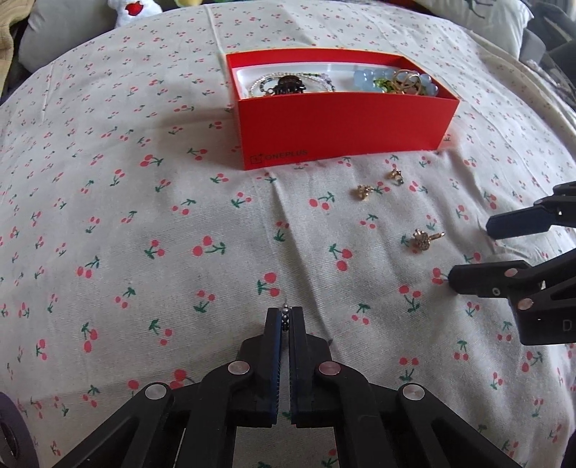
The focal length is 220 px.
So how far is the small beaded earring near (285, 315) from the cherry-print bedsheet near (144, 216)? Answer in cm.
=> ~11 cm
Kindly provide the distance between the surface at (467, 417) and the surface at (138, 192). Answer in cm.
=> It comes to 24 cm.
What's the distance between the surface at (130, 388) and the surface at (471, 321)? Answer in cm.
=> Roughly 19 cm in a straight line.
